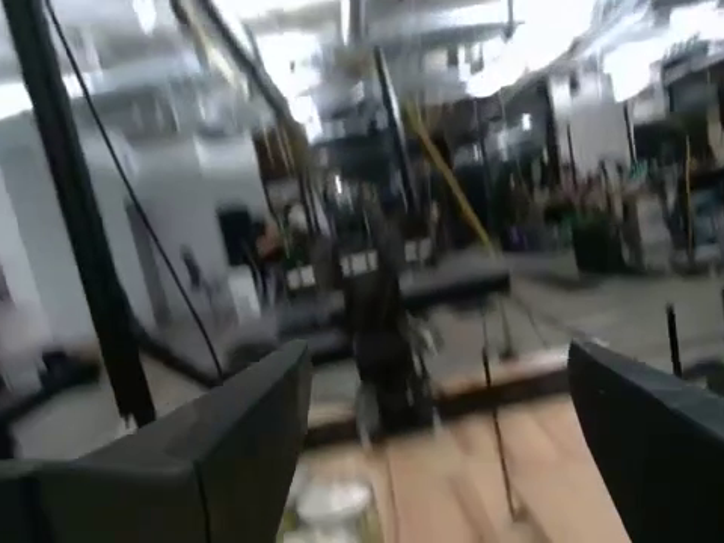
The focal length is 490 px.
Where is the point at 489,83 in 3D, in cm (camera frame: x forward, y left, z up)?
(385.0, -103.1, 151.1)

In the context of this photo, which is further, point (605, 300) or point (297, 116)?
point (297, 116)

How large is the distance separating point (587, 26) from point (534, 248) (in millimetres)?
1791

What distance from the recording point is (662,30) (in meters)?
3.593

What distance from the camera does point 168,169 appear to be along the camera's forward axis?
3.511 meters

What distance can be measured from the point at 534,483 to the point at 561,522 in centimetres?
6.0

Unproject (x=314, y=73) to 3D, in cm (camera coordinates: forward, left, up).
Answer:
(368.8, 34.5, 148.3)

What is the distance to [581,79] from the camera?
3757 millimetres

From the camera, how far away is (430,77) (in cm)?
385.9

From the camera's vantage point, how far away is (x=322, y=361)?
0.966 metres

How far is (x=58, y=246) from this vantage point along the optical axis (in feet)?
9.177

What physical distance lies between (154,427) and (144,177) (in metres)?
3.814

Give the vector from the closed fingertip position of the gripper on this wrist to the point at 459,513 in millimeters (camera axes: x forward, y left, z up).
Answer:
(399, -84, -238)

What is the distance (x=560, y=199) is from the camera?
12.856 ft

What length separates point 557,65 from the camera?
3767 millimetres

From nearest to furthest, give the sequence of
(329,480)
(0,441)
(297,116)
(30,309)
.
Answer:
(329,480)
(0,441)
(30,309)
(297,116)

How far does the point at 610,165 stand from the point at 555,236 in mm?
708

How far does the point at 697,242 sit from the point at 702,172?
20.94 inches

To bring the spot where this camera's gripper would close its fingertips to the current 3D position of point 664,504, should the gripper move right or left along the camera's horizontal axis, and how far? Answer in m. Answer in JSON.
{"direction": "right", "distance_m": 0.027}

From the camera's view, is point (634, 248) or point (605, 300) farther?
point (634, 248)

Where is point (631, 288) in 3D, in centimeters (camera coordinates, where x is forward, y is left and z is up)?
(349.7, -202.6, -13.0)

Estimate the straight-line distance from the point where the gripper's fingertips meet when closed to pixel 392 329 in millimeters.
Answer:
601

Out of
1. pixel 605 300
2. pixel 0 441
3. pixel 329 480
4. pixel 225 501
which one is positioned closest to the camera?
pixel 225 501

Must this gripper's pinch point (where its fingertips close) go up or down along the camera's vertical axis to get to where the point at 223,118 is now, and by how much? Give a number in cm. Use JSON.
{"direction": "up", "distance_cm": 107.9}

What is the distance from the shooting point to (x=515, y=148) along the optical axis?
12.836 ft

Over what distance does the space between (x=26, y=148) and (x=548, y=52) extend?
3.603 m
